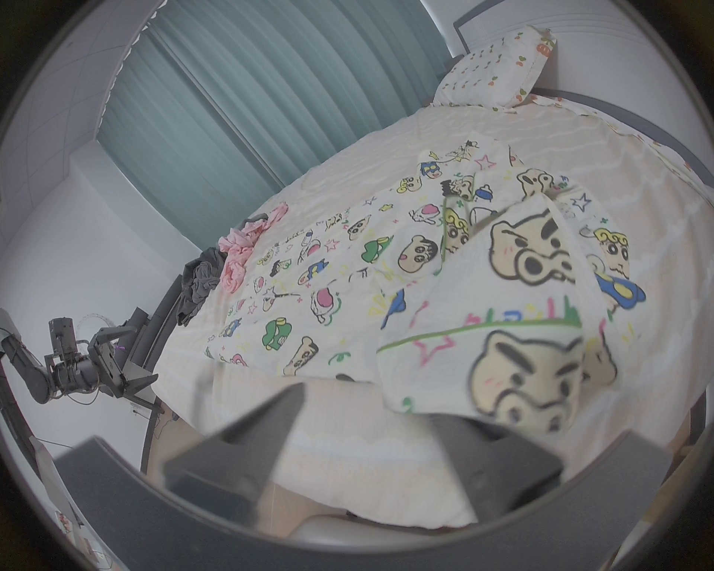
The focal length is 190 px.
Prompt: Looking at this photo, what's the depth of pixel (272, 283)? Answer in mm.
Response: 344 millimetres

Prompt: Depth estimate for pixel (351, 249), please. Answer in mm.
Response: 266 millimetres

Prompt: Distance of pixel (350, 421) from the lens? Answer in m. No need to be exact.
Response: 0.13 metres

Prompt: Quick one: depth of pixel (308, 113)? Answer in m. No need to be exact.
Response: 1.10 metres

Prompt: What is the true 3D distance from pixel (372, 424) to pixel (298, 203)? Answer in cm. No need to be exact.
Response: 68 centimetres

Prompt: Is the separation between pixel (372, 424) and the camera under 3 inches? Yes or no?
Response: no

